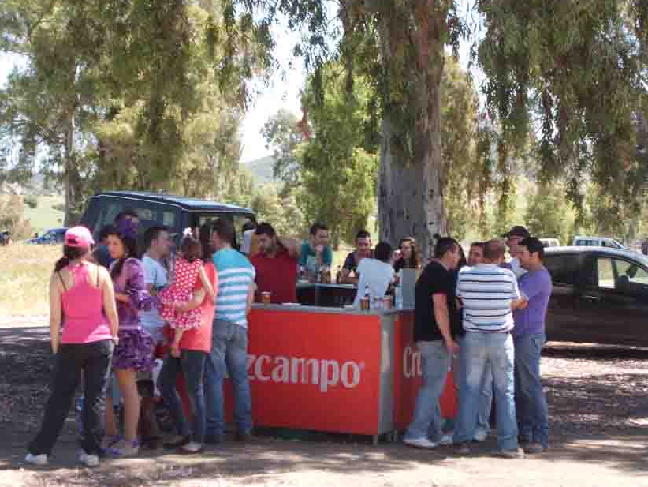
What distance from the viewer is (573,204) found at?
668 inches

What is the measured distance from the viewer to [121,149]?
152ft

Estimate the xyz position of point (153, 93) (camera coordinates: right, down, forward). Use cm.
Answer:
(-238, -209, 1686)

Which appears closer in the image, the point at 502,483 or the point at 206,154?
the point at 502,483

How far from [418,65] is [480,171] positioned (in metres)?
5.35

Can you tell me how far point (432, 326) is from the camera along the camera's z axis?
10126mm

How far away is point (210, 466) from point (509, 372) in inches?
106

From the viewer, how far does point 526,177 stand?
22.2 metres

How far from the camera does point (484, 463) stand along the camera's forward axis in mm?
9801

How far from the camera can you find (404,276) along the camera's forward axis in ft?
35.9

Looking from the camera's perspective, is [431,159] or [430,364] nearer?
[430,364]

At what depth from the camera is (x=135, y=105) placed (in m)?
23.8

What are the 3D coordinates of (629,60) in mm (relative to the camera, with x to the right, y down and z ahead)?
(3696, -2212, 14614)

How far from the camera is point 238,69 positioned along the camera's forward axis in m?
16.3

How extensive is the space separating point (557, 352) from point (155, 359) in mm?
11621

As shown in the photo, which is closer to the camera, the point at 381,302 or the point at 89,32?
the point at 381,302

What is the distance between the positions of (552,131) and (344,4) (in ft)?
10.7

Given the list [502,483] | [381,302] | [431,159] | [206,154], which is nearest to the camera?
[502,483]

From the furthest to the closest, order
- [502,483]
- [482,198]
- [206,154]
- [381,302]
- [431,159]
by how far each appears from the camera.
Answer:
[206,154] > [482,198] > [431,159] > [381,302] > [502,483]

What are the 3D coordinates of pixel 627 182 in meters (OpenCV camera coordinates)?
(4.55, -0.91, 18.04)

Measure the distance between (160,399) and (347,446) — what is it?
5.58 ft

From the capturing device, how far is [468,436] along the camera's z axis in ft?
33.7

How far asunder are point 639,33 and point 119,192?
10.1 m
